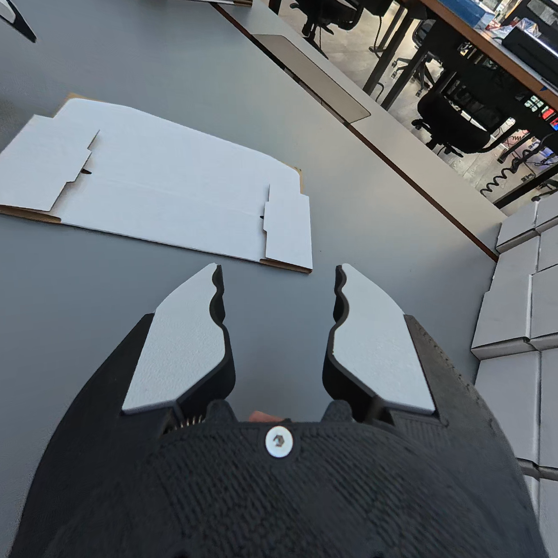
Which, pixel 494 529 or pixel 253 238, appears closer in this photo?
pixel 494 529

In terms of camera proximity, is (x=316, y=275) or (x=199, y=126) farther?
(x=199, y=126)

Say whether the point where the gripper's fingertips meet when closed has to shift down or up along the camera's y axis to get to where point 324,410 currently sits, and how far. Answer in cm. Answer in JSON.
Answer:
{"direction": "down", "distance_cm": 10.9}

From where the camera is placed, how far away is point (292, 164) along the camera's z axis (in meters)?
0.303

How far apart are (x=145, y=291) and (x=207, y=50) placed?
40.3cm

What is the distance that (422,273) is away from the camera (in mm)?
295

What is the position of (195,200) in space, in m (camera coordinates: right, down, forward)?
(-0.080, -0.075, 0.225)

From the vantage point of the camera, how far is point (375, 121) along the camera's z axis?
1.490 ft

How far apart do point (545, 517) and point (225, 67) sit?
56.0 centimetres

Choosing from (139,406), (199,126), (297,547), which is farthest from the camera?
(199,126)

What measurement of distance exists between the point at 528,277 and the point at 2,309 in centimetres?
47.5

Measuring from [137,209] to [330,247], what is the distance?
0.619ft

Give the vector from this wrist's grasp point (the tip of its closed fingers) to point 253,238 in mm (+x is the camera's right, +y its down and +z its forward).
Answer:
(-25, -32, 84)

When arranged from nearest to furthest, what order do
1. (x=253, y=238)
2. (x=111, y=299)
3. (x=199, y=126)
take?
1. (x=111, y=299)
2. (x=253, y=238)
3. (x=199, y=126)

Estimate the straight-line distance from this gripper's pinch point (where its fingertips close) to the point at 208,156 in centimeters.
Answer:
18.6

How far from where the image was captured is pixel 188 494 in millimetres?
43

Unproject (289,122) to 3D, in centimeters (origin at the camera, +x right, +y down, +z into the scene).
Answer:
(1.5, -23.2, 34.6)

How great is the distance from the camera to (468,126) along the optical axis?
5.002ft

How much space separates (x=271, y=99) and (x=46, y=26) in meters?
0.266

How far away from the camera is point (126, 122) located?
23.9 centimetres

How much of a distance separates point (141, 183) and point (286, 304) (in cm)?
17.2

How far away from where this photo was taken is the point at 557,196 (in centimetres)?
36.0

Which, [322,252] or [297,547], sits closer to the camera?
[297,547]

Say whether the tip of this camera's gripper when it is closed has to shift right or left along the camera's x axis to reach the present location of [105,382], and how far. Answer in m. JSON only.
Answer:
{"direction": "left", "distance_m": 0.049}

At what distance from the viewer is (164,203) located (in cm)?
21.2

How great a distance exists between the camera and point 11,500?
0.111 meters

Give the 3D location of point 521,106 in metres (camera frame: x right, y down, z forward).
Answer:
(1.160, -0.824, 1.121)
